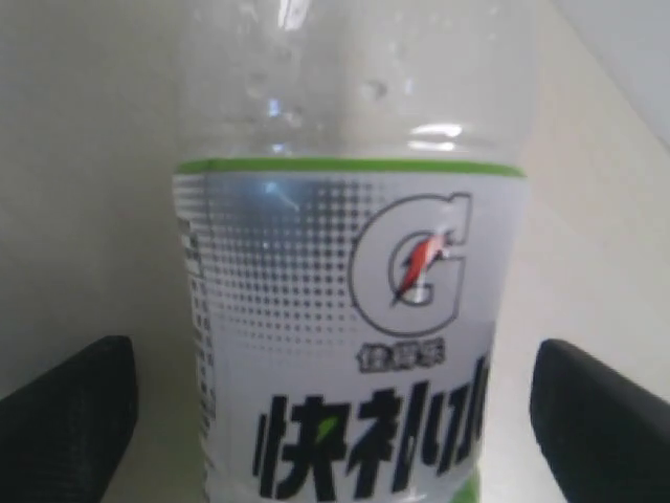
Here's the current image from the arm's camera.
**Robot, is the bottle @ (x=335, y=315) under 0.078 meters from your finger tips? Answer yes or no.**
yes

